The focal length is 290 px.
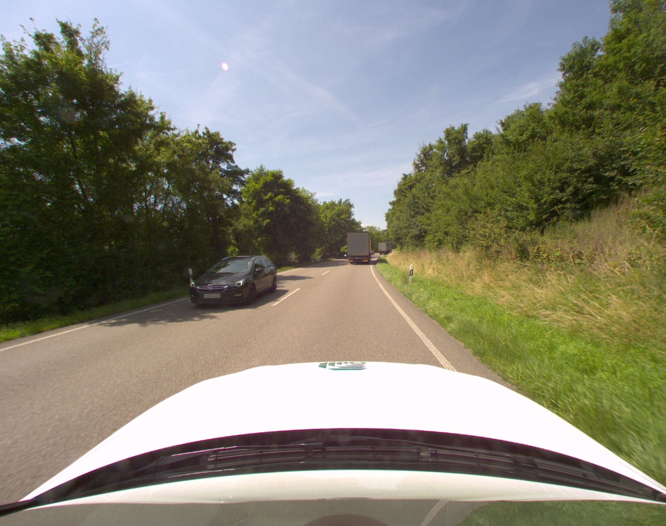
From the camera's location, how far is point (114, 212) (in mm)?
11174

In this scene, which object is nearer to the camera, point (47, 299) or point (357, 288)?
point (47, 299)

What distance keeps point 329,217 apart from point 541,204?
50026 mm

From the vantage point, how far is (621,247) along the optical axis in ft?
20.9

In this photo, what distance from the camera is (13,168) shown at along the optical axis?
27.3 feet

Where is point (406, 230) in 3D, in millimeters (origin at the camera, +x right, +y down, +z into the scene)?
(9912, -4291, 38767)

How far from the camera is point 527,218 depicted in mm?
12212

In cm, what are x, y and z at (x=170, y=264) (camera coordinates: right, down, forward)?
(-808, 6, 1469)

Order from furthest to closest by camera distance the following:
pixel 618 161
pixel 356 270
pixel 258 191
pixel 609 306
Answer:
pixel 258 191, pixel 356 270, pixel 618 161, pixel 609 306

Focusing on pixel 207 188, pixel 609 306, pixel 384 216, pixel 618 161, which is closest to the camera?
pixel 609 306

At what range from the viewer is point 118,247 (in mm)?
11666

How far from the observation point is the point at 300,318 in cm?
685

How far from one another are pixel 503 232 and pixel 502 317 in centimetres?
765

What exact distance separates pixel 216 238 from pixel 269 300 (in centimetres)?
1194

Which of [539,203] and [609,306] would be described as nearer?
[609,306]

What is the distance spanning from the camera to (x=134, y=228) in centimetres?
1206

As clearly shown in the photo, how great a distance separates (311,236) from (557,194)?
36853 millimetres

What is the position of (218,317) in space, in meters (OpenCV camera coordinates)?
(-2.78, 1.31, 7.25)

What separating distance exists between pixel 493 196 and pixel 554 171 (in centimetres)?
241

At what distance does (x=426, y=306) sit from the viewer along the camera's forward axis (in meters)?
7.65

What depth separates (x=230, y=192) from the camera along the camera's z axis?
18.9 meters

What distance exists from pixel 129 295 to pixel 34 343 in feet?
15.6
